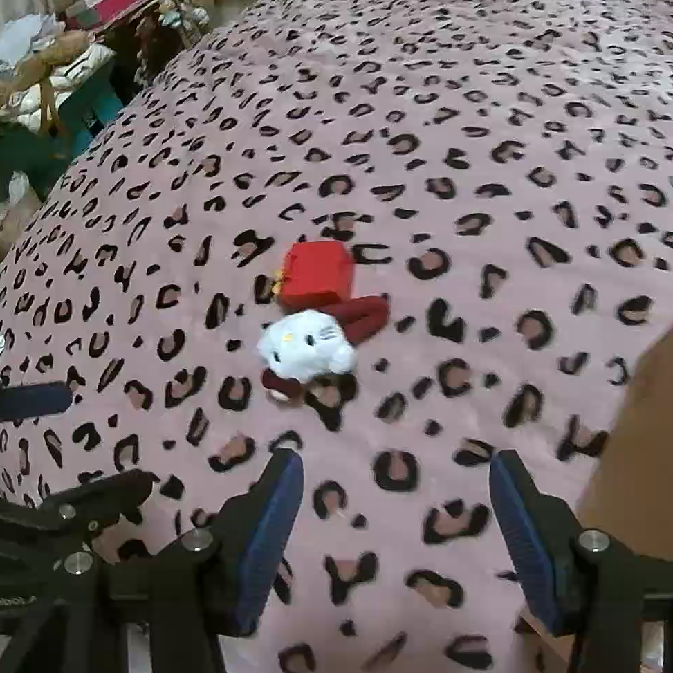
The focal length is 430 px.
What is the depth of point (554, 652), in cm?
23.2
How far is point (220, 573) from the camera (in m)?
0.07
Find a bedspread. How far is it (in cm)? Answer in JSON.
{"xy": [507, 142], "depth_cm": 43.8}
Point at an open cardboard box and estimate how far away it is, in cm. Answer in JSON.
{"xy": [665, 419], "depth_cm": 20.4}
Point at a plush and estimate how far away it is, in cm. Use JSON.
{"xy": [307, 344], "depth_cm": 31.3}
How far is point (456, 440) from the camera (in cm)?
31.4
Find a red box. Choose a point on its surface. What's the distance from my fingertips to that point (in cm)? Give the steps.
Where the fingertips would meet: at (397, 460), depth ≈ 12.9 cm
Red box: at (316, 272), depth ≈ 34.2 cm
Forward = object depth - fingertip depth = 34.2 - 12.9 = 21.3 cm
Right of the fingertips ≈ -6.5 cm
Down from the fingertips ≈ -9.4 cm
Distance = sqrt(forward^2 + right^2 + down^2) = sqrt(21.3^2 + (-6.5)^2 + (-9.4)^2) = 24.2 cm
